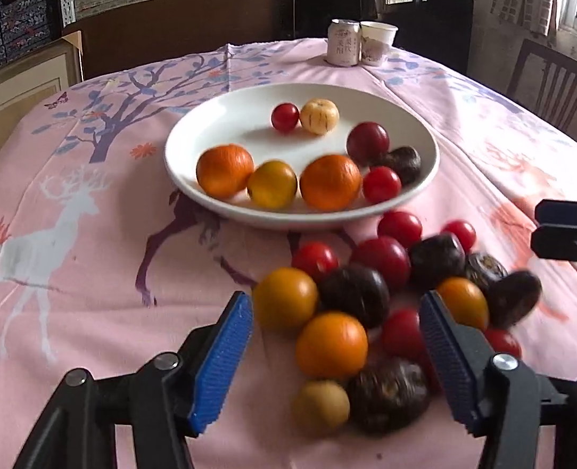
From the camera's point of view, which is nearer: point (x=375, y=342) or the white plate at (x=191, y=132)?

point (x=375, y=342)

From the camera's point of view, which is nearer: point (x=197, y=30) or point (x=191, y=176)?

point (x=191, y=176)

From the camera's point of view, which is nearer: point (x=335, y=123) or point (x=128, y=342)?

point (x=128, y=342)

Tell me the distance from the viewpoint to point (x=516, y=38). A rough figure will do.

109 cm

